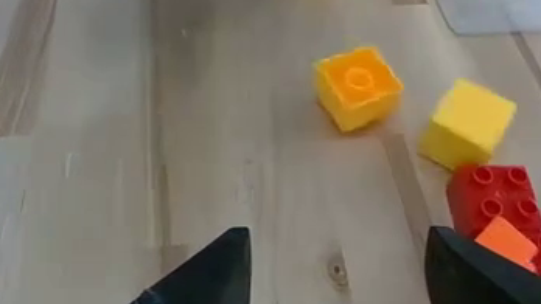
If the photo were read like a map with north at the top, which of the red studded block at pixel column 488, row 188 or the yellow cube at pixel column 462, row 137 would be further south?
the red studded block

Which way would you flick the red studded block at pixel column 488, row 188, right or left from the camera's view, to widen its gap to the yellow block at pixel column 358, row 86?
right

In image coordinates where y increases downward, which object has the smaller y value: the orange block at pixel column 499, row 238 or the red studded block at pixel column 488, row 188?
the red studded block

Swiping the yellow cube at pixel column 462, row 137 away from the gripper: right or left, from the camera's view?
right

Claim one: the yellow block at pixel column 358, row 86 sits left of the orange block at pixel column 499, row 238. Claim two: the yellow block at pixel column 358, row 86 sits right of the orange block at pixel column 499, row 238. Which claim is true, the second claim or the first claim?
the first claim

